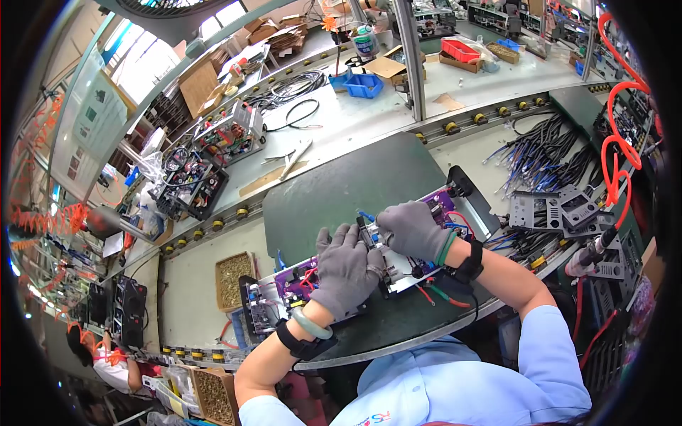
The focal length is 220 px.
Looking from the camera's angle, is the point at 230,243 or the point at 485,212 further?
the point at 230,243

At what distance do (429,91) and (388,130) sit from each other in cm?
28.0

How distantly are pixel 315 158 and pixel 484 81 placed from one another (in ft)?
2.878

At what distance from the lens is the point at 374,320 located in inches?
18.36

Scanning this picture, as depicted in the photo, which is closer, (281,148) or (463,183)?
(463,183)

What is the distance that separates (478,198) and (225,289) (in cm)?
85.6

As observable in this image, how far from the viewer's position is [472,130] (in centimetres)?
68.0

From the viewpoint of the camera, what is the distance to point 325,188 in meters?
0.697

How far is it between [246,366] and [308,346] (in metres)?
0.113

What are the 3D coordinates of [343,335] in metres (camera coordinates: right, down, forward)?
(0.012, 0.322, 0.483)

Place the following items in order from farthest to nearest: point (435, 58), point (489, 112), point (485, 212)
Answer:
1. point (435, 58)
2. point (489, 112)
3. point (485, 212)

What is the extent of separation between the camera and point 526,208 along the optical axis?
49.0cm

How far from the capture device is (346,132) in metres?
0.793

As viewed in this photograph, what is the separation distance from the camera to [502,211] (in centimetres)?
53.8

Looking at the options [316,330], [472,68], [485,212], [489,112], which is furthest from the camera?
[472,68]

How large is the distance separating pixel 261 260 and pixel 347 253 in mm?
545

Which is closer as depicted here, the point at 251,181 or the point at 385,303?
the point at 385,303

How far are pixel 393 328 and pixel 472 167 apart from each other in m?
0.579

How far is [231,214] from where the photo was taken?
860 mm

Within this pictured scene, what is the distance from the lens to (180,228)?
0.897 metres

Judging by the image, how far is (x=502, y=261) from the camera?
249 mm

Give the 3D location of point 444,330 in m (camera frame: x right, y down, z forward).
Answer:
(0.246, 0.285, 0.401)

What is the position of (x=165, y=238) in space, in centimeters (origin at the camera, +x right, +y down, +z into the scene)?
(-95.9, 17.2, 92.3)
